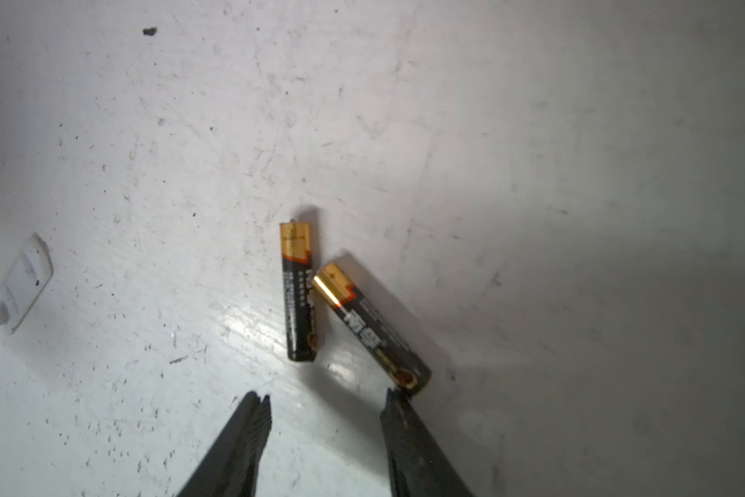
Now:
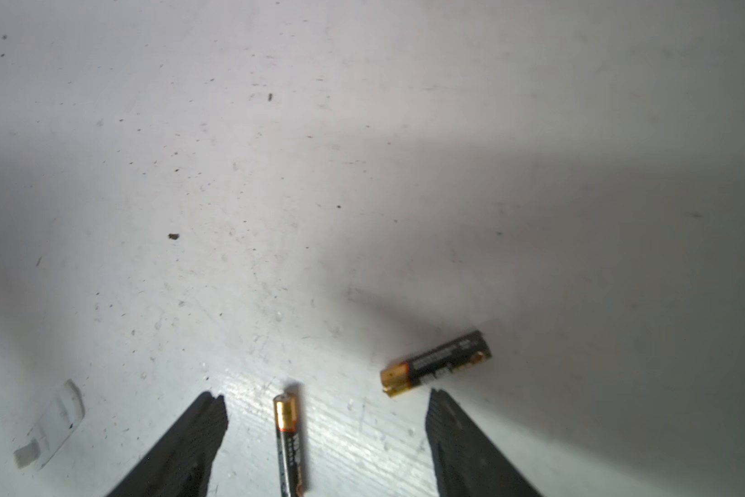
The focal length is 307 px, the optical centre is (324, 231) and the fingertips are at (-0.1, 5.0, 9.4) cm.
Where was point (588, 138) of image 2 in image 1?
out of view
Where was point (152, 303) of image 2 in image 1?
[125, 127]
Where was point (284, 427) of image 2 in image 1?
[293, 256]
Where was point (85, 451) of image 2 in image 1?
[56, 313]
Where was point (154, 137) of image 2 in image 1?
out of view
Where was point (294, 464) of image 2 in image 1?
[306, 306]
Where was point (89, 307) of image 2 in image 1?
[52, 143]
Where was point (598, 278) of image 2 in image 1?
out of view
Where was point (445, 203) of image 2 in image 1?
out of view
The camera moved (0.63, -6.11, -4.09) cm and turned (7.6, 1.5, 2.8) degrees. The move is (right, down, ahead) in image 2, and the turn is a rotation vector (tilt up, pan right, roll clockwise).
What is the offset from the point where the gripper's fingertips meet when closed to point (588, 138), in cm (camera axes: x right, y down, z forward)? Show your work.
Same point in image 1: out of view, so can't triangulate
Estimated depth ≈ 11.4 cm
Right of the camera ≈ 9.9 cm
Down from the camera ≈ -3.3 cm
From the fingertips = (right, down, depth) - fingertips = (9.9, -3.3, 11.4) - (-0.1, 5.0, 9.4) = (10.0, -8.3, 2.0) cm
Between the fingers? no
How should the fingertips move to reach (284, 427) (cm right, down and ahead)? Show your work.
Same point in image 1: (293, 256)
Lens distortion: small, but non-square pixels can throw off triangulation
Estimated depth ≈ 13.8 cm
Right of the camera ≈ -1.8 cm
Down from the camera ≈ 8.3 cm
From the fingertips = (right, down, depth) - fingertips = (-1.8, 8.3, 13.8) - (-0.1, 5.0, 9.4) = (-1.7, 3.3, 4.4) cm
Between the fingers? no
